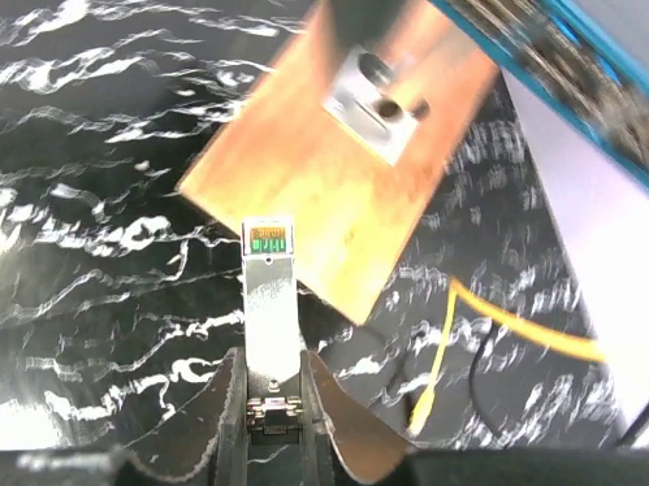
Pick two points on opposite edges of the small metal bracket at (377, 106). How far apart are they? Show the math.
True size ≈ 10.9 cm
Endpoints: (338, 72), (411, 136)
Apparent size = √((411 - 338)² + (136 - 72)²) = 97 px
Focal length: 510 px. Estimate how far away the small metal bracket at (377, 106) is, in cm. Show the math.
Distance from the camera = focal length · true size / apparent size = 510 · 10.9 / 97 = 57.3 cm
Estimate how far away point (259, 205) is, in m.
0.488
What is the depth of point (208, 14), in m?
0.519
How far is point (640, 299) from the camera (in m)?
0.608
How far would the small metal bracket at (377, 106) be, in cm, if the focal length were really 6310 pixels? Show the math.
Distance from the camera = focal length · true size / apparent size = 6310 · 10.9 / 97 = 709.1 cm
